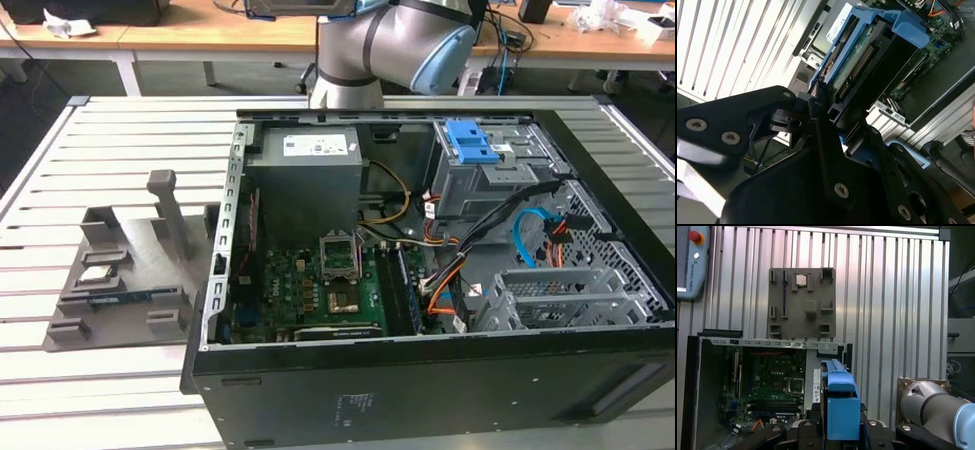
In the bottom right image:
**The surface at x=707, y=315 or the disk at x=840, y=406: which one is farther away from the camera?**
The surface at x=707, y=315

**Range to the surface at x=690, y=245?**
About 53cm

